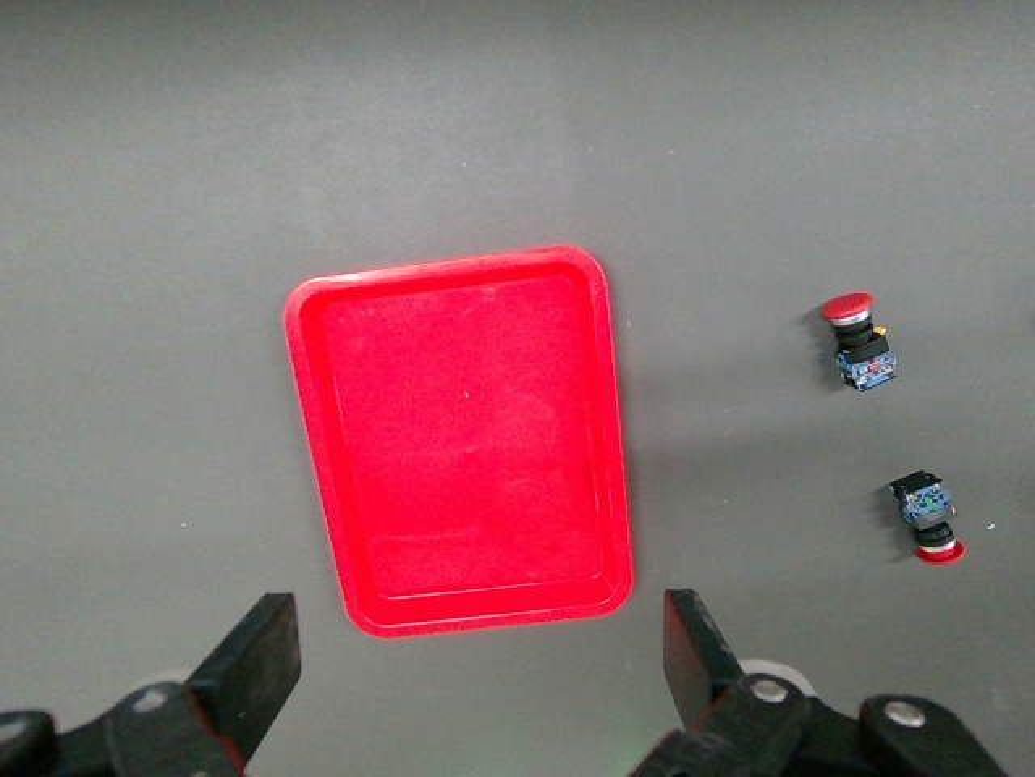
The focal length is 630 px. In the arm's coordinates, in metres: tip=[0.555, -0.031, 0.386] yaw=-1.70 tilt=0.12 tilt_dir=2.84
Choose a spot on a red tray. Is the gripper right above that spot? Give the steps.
Red tray: at (458, 392)
Going straight down, the gripper lands at: (519, 375)
Gap right in the picture: about -0.054 m
Gap up in the picture: about -0.014 m
Picture right, in the arm's axes = (cos(yaw), sin(yaw)) = (cos(-1.70), sin(-1.70)) = (-0.129, -0.992)
Picture up, in the arm's axes = (-sin(yaw), cos(yaw)) = (0.992, -0.129)
Move = gap right * picture right + gap up * picture up = -0.054 * (-0.129, -0.992) + (-0.014) * (0.992, -0.129) = (-0.007, 0.055) m
Goal = tip + move = (0.555, -0.031) + (-0.007, 0.055) = (0.548, 0.024) m
Length of the move = sqrt((-0.007)^2 + 0.055^2) = 0.055 m
Lined up (within 0.02 m)? 0.055 >= 0.02, so no
